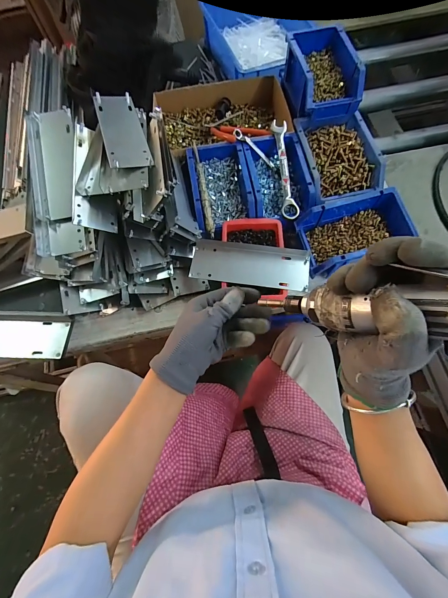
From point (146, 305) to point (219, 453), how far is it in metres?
0.287

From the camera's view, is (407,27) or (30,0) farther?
(30,0)

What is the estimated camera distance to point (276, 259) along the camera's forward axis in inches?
17.53

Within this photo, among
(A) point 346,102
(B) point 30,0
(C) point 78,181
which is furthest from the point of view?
(B) point 30,0

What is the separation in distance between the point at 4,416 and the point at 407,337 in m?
1.452

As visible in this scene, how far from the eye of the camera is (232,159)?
1.735 ft

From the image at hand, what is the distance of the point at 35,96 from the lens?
56.4cm

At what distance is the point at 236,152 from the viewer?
51.4cm

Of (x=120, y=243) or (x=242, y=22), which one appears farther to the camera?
(x=242, y=22)

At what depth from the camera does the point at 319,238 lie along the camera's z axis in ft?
1.589

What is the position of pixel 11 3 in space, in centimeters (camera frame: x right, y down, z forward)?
(-114.6, -159.5, 153.1)

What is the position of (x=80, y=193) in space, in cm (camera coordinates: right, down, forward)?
(-20.8, -15.4, 41.3)

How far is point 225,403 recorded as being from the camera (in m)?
0.609

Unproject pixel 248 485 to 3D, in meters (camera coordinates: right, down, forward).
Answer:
(0.030, 0.228, 0.346)

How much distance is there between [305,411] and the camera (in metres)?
0.541

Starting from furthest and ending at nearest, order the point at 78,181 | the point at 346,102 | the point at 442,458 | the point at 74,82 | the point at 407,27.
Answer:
the point at 407,27 → the point at 442,458 → the point at 74,82 → the point at 346,102 → the point at 78,181

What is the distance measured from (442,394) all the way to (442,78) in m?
0.752

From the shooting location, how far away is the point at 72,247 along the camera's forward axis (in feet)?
1.404

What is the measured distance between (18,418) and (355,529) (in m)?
1.318

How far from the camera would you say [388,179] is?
59.6 cm

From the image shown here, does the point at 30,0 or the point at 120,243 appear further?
the point at 30,0

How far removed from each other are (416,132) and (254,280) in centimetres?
58.6

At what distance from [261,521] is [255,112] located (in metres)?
0.716
